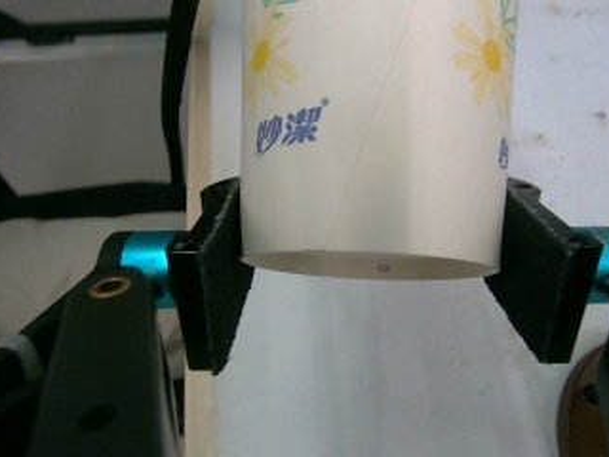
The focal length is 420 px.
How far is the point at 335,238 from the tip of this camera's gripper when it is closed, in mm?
41

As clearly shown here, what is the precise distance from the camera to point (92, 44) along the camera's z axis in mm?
1321

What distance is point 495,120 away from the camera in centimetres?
7.6

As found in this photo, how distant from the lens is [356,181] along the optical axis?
0.07 metres

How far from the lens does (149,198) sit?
0.51m

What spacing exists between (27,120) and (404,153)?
1366 mm

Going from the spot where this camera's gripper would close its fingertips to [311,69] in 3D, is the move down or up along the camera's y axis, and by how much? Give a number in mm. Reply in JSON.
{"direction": "up", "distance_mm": 34}

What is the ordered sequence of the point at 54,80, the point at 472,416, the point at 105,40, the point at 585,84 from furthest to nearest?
the point at 105,40 > the point at 54,80 > the point at 585,84 > the point at 472,416

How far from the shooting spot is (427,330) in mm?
199

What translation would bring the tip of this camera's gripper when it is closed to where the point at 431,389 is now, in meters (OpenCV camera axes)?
(0.042, 0.067, 0.074)

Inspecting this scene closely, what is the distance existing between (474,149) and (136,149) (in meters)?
1.13

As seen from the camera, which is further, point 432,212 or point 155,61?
point 155,61

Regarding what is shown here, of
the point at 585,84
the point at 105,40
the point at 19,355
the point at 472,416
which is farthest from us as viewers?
the point at 105,40

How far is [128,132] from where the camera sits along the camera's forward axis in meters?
1.12

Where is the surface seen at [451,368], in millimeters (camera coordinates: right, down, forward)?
(69, 66, 189)

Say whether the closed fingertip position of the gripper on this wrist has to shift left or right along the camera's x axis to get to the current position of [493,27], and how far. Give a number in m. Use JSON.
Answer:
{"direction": "right", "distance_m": 0.019}

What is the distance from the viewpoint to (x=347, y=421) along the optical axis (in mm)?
181

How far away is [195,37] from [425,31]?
306mm

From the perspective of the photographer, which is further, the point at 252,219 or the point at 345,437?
the point at 345,437

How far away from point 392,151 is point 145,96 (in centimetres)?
126.9

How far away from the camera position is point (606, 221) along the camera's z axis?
223 millimetres

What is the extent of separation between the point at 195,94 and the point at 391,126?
258 mm

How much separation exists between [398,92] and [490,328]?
6.53 inches

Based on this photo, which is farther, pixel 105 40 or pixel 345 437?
pixel 105 40

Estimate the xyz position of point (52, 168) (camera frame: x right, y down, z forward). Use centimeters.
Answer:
(-62.8, -15.0, 107.6)

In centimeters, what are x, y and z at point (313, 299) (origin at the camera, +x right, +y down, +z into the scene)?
(0.5, 3.6, 21.1)

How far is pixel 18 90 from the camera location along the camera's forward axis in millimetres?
1229
